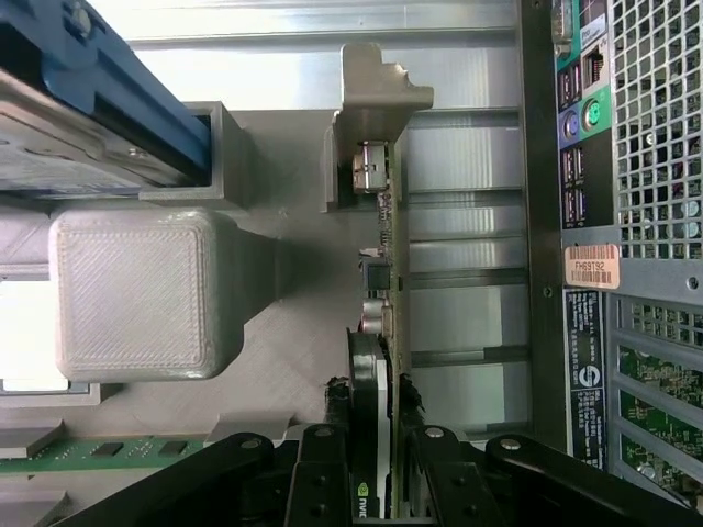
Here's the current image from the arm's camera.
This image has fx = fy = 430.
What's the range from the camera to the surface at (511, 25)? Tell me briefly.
Maybe 21.3 centimetres.
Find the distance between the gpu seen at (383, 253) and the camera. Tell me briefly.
About 14.6 centimetres.
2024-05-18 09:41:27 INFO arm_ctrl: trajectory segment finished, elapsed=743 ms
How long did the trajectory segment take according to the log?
The trajectory segment took 743 ms.
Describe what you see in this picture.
Black gripper fingers hold a graphics card upright over a silver metal surface, with white and blue parts to the left and a computer's rear ports and metal grille to the right.
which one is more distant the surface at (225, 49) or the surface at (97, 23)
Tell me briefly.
It would be the surface at (225, 49).
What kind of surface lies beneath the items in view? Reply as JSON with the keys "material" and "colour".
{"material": "metal", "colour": "silver-grey"}
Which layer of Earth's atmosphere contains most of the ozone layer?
The stratosphere
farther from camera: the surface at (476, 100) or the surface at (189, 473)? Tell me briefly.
Farther: the surface at (476, 100)
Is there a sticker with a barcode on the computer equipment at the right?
Yes, there is an orange-pink sticker with a barcode there.
